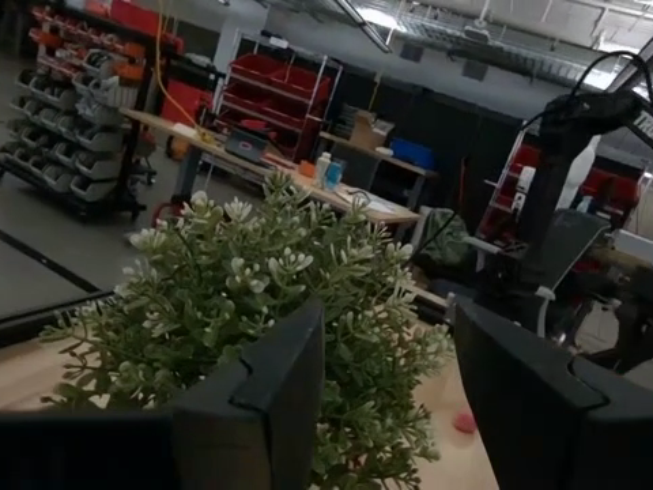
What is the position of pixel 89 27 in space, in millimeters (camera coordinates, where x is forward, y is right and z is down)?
(3279, -1721, -1577)

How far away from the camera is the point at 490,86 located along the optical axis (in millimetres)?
4649

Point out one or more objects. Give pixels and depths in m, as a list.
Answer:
- plant [252, 300]: 0.190 m

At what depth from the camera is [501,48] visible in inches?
174.80

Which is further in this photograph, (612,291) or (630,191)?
(630,191)

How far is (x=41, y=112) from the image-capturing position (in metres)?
3.554

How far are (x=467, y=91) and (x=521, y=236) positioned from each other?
14.801 feet

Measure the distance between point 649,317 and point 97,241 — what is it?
332.6cm

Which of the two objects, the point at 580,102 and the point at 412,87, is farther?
the point at 412,87

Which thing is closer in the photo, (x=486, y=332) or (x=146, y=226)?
(x=486, y=332)

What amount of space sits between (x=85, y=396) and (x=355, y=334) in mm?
118

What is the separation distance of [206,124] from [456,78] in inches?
112.13

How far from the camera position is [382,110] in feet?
15.655

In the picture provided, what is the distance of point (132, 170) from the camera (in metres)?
3.671

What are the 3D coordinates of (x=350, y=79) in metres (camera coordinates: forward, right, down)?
(4.980, 0.274, -1.869)

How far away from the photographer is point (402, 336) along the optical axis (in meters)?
0.211

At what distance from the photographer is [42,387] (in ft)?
1.149

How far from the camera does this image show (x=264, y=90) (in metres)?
5.190
